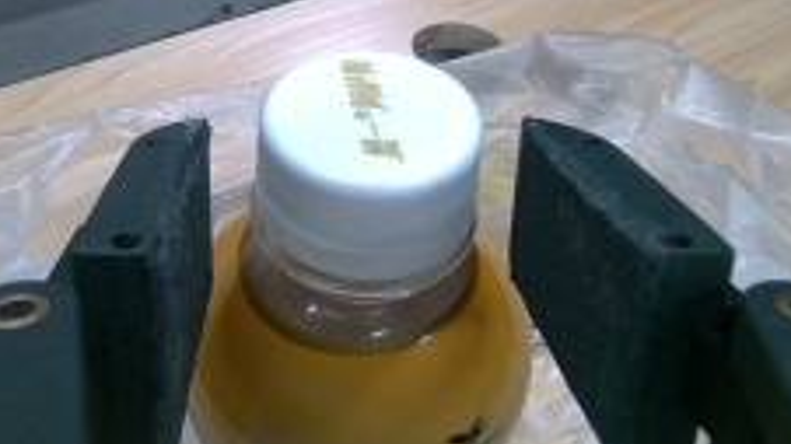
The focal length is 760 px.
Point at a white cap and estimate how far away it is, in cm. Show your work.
Position in the image: (369, 127)
Edges: (260, 156), (473, 175)
Apparent size = sqrt((473 - 260)**2 + (175 - 156)**2) = 214 px
Physical size ~ 2.6 cm
Depth = focal length * physical size / apparent size = 760 * 2.6 / 214 = 9.2 cm
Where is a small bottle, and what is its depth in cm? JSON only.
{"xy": [362, 361], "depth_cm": 10.4}
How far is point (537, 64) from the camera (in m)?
0.25
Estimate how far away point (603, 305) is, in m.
0.08
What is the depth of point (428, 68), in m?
0.09
